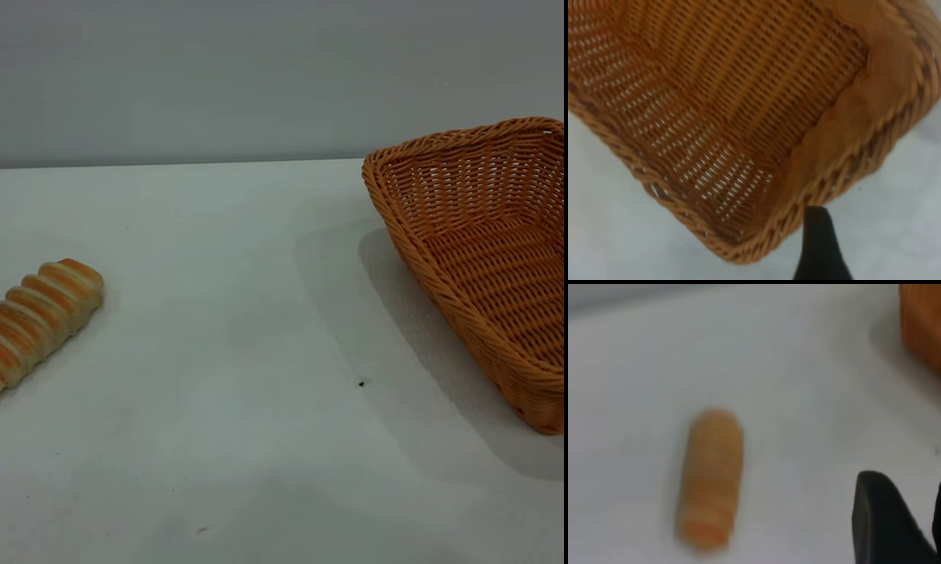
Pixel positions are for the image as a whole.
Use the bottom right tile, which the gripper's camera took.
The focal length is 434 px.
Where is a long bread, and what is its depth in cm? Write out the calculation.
Pixel: (710, 476)
Edge pixels: (701, 551), (721, 410)
Span in the image = sqrt((721 - 701)**2 + (551 - 410)**2) = 142 px
True span ~ 15.2 cm
Distance = focal length * true span / span in the image = 434 * 15.2 / 142 = 46.5 cm
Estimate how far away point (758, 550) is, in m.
0.441
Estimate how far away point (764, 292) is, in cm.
64.7
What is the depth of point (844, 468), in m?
0.499
